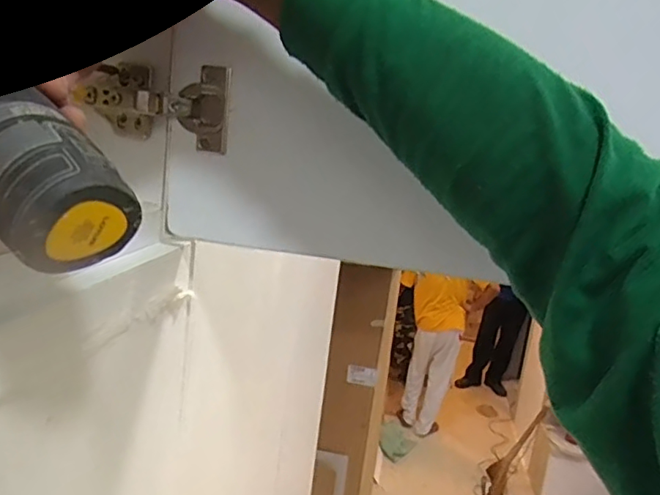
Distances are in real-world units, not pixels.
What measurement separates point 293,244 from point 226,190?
6.5 cm

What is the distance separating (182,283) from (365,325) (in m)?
1.76

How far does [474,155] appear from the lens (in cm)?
27.9

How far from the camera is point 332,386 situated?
224.0 cm

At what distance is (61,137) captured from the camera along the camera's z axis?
214 millimetres

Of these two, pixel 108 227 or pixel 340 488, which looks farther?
pixel 340 488

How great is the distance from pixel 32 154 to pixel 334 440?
7.302 ft

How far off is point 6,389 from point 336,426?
6.898ft

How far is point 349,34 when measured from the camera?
285mm

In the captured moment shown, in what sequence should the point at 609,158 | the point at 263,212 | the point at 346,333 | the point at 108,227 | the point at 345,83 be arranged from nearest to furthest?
1. the point at 108,227
2. the point at 609,158
3. the point at 345,83
4. the point at 263,212
5. the point at 346,333

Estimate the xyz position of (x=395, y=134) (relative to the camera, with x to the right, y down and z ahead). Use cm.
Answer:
(3.6, -6.2, 30.8)

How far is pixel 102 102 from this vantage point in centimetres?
41.8

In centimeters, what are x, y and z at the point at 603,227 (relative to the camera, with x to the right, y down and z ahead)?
(12.5, -0.9, 25.6)

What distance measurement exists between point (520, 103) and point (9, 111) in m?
0.22

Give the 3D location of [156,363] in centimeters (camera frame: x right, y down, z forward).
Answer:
(-13.6, 9.1, 43.8)

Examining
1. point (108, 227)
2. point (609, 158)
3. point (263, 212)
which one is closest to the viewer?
point (108, 227)

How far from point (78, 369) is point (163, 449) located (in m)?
0.19

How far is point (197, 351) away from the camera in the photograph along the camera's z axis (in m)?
0.52

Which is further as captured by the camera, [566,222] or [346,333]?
[346,333]

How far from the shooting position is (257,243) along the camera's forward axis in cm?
42.9

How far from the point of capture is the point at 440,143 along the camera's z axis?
28.6 centimetres

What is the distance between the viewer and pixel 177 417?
0.50 m

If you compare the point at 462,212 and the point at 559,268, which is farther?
the point at 462,212
